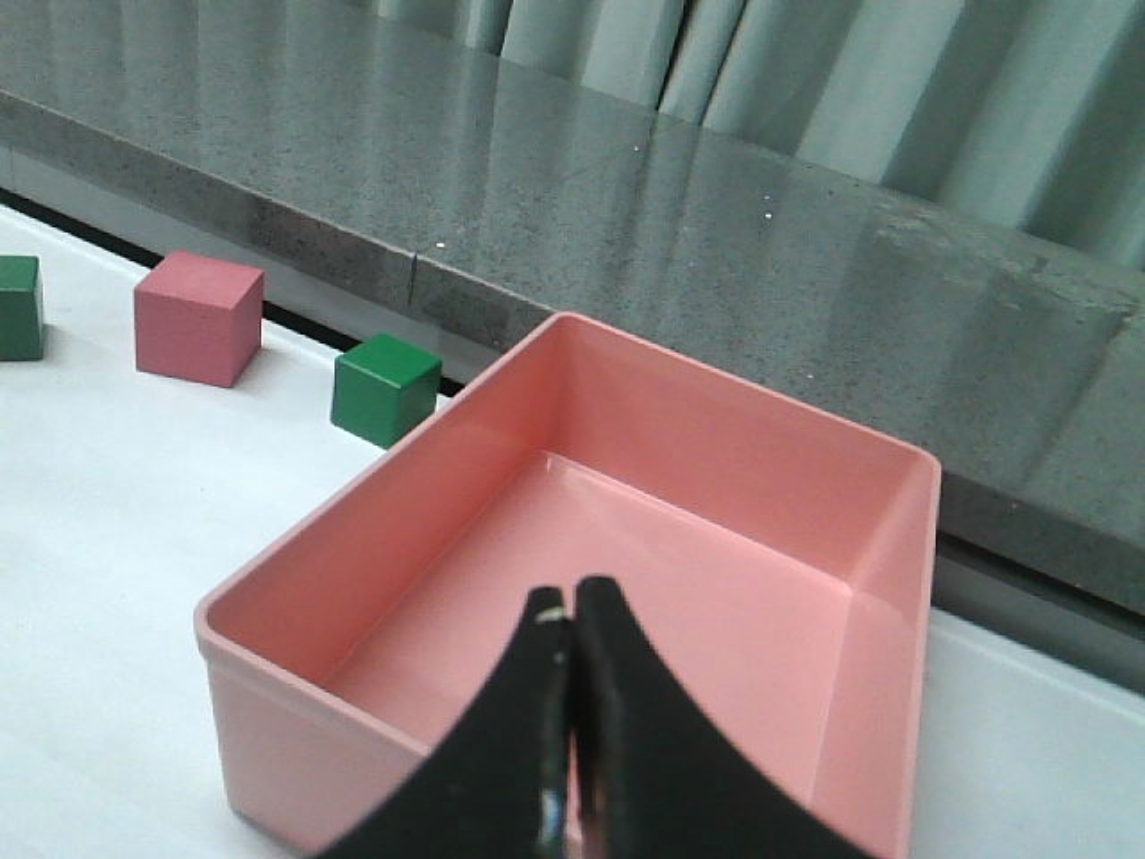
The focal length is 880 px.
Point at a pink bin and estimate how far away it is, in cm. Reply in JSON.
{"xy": [761, 527], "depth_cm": 54.6}
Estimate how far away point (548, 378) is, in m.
0.541
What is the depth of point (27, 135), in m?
0.667
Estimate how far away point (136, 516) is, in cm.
46.5
